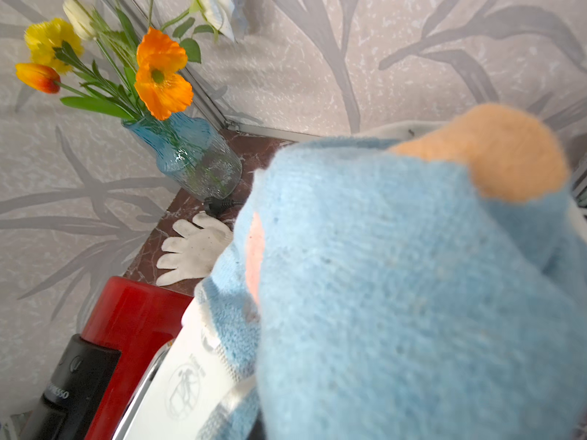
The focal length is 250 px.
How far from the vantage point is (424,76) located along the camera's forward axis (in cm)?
30.6

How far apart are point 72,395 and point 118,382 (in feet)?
0.10

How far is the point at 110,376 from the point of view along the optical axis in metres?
0.22

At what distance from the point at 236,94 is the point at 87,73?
25.3 centimetres

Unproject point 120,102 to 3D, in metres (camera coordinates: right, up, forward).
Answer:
(-0.275, 0.176, 0.412)

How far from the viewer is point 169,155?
0.46 metres

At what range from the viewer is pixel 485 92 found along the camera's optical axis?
0.28m

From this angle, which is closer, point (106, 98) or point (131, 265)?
point (106, 98)

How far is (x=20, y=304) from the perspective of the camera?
48.5cm

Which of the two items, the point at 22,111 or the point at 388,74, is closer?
the point at 388,74

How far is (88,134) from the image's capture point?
0.50m

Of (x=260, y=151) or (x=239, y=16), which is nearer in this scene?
(x=239, y=16)

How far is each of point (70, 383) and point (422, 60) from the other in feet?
1.51

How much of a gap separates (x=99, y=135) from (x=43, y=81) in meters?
0.15

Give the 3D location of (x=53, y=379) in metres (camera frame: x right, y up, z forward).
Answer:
(-0.202, -0.126, 0.218)

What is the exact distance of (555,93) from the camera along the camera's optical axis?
9.78 inches

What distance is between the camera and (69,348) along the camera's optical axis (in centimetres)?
22.6

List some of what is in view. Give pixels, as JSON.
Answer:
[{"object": "blue cloth", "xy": [419, 285]}]
